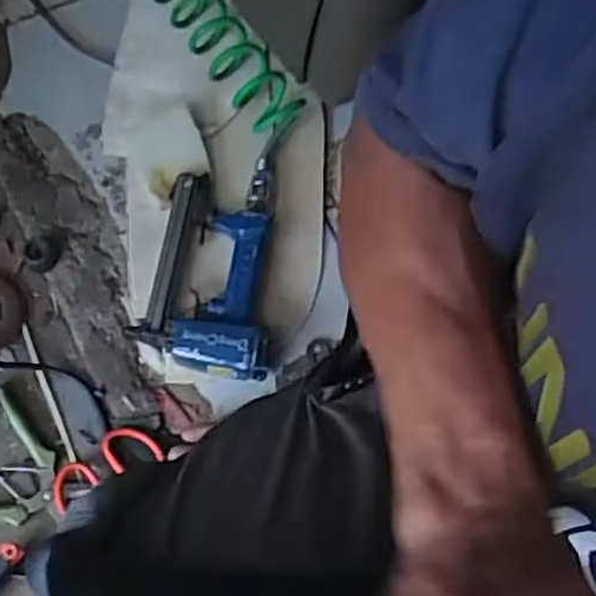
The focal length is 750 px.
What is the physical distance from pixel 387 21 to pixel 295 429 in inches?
16.90

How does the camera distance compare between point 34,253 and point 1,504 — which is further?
point 34,253

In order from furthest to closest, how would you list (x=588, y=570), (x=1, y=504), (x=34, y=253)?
(x=34, y=253)
(x=1, y=504)
(x=588, y=570)

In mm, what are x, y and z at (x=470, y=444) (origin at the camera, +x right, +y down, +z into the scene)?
(69, 60, 315)

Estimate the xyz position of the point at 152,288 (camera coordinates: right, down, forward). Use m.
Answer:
(-0.149, -0.009, 0.765)

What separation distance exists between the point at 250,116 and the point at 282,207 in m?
0.106

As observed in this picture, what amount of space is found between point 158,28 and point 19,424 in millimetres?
468

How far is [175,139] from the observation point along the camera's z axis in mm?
831

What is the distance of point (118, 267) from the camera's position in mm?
789

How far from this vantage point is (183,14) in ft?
2.859

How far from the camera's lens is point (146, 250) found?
0.788 metres

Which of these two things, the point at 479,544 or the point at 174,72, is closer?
the point at 479,544

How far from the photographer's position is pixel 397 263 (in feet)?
1.211

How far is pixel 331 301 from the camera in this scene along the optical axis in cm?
81.3

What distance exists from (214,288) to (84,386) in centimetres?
16.8

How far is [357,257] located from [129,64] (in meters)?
0.577

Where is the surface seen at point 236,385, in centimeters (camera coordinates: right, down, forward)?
(-6.2, 8.8, 75.0)

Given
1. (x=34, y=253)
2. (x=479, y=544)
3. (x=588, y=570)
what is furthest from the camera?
(x=34, y=253)

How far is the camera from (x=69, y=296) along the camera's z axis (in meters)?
0.766

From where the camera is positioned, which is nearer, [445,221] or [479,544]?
[479,544]

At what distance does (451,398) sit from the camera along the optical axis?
33.0 centimetres

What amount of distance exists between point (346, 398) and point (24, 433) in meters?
0.389

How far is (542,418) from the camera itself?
323 millimetres
